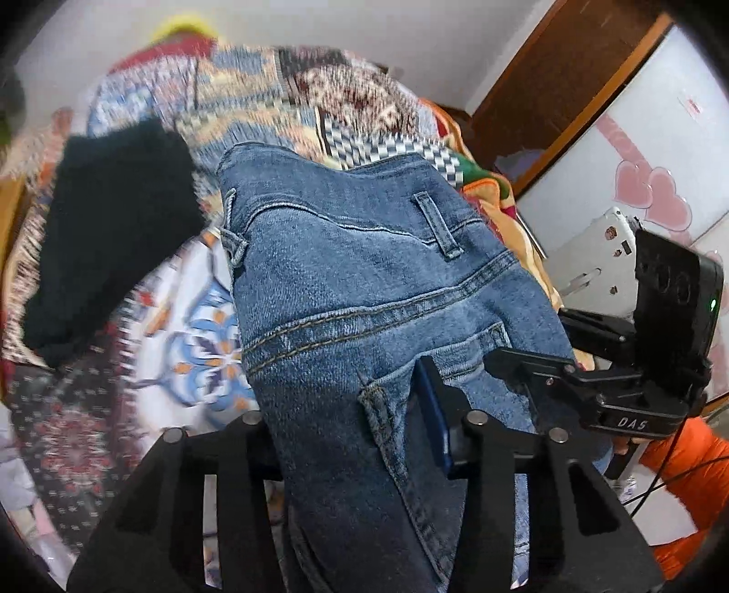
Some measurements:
Taking depth into account, what's the distance between the spot at (581, 179) and the spot at (211, 356)? Use a full sentence.
Taking depth into account, the spot at (581, 179) and the spot at (211, 356) are 146.7 centimetres apart.
Which one's further back, the spot at (590, 232) or the spot at (281, 382)? Use a full sentence.
Of the spot at (590, 232) and the spot at (281, 382), the one sitting further away is the spot at (590, 232).
What's the camera depth reading for the spot at (212, 370)? Tell me briefly.
The spot at (212, 370) is at a depth of 15.1 centimetres.
